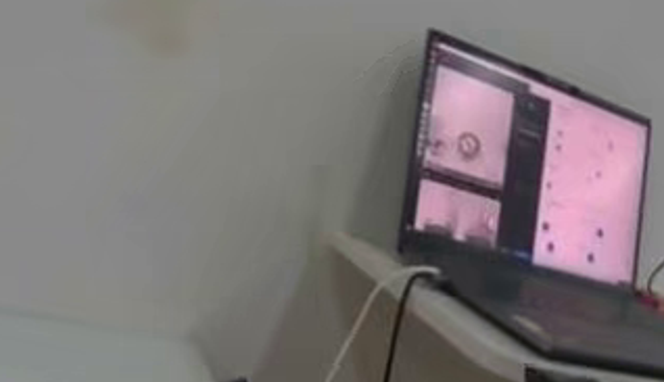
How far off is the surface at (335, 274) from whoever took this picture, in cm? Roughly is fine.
80 cm.
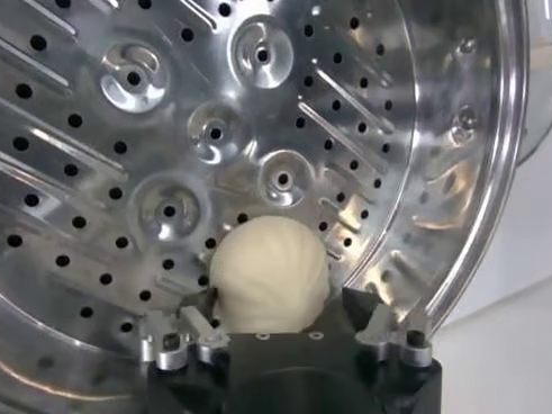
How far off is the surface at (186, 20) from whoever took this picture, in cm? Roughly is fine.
19 cm.
